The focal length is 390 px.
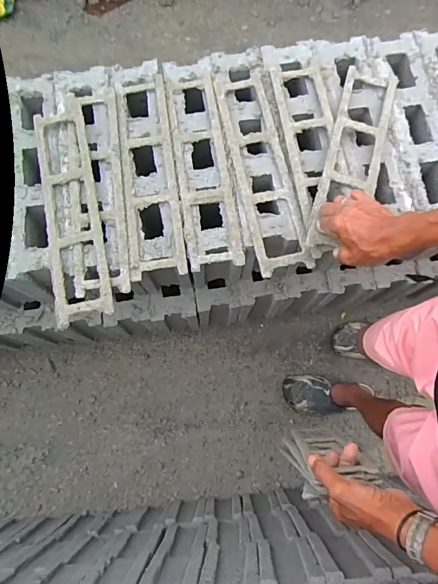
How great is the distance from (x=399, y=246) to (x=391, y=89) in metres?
0.38

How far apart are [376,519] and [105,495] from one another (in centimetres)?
97.3

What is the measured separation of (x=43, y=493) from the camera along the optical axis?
47.45 inches

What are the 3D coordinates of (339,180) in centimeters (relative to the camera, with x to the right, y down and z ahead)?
(19.7, -18.1, 63.4)

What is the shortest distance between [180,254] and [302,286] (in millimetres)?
316

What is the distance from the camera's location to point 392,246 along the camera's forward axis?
49.4cm

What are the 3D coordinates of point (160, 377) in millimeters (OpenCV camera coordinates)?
(-192, 278, 1269)

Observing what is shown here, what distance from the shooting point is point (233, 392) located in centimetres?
124.7

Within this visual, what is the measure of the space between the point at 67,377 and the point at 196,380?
42.7cm

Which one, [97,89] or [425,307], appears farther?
[97,89]

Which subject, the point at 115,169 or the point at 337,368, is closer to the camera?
the point at 115,169

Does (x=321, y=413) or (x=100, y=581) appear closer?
(x=100, y=581)

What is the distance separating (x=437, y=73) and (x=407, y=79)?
55mm

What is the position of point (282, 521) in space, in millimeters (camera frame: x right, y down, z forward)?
(144, 519, 878)

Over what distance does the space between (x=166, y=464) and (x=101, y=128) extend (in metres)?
0.97

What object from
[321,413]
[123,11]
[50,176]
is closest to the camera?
[50,176]

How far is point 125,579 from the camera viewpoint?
0.65m

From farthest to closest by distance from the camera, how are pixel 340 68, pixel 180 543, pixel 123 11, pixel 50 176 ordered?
pixel 123 11 → pixel 180 543 → pixel 340 68 → pixel 50 176

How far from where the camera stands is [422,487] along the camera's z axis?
0.55m

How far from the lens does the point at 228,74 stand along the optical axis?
0.73 meters

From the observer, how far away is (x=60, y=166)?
0.69 metres

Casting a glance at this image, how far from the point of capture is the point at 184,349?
4.204ft

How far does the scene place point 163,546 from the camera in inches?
32.05
